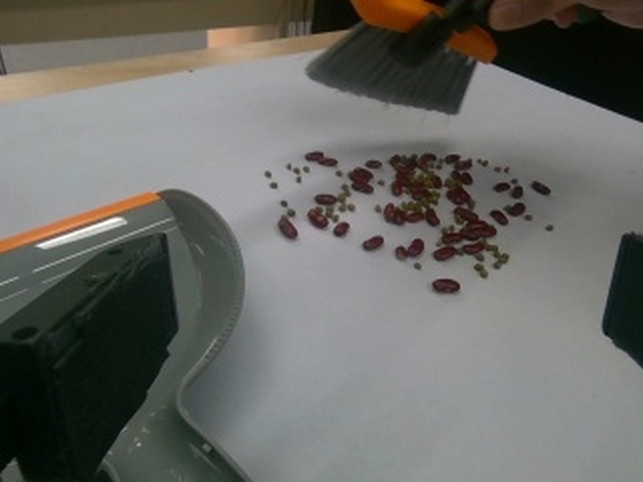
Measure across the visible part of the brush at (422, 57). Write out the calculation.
Physical size ~ 12.7 cm
Endpoints: (318, 57), (493, 57)
Size in the image = 493 - 318 = 175 px
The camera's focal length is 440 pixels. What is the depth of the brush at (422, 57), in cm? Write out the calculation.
Depth = focal length * physical size / size in the image = 440 * 12.7 / 175 = 31.9 cm
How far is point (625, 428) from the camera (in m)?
0.199
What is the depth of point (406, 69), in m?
0.314
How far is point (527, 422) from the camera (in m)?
0.194
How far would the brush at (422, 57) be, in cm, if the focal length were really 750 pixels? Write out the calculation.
Depth = focal length * physical size / size in the image = 750 * 12.7 / 175 = 54.4 cm
